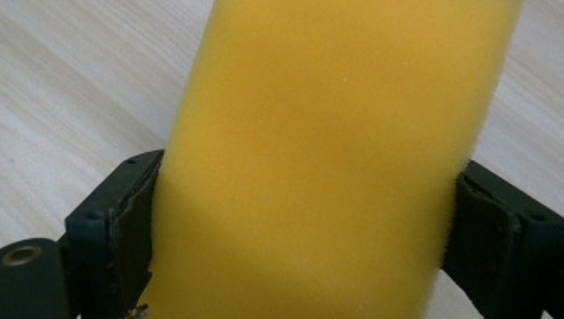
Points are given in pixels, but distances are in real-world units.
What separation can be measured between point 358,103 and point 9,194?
160mm

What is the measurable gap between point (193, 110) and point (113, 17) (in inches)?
4.70

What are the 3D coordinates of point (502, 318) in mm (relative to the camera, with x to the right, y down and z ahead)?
(42, 30, 73)

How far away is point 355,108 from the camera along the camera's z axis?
8.0 cm

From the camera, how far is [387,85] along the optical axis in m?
0.080

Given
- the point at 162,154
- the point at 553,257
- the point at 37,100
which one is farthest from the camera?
the point at 37,100

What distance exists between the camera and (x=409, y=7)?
0.080m

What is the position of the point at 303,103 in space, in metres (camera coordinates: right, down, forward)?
(0.005, -0.012, 0.080)

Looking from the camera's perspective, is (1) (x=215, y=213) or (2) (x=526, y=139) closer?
(1) (x=215, y=213)

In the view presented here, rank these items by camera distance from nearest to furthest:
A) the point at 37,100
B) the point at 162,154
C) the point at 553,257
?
the point at 553,257, the point at 162,154, the point at 37,100

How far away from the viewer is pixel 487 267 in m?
0.076

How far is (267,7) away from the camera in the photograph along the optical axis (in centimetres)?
8.0

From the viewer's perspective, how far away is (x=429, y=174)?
0.272 feet

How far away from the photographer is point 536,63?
177 mm

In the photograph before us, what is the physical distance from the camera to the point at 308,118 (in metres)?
0.081

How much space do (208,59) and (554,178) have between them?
0.547 feet

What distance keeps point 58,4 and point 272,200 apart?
0.528ft

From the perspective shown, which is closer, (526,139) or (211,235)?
(211,235)

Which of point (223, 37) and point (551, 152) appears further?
point (551, 152)

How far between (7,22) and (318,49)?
0.555ft

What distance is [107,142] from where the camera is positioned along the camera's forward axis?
161mm

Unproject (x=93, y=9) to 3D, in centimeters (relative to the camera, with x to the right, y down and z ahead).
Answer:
(-9.1, -7.2, 16.9)
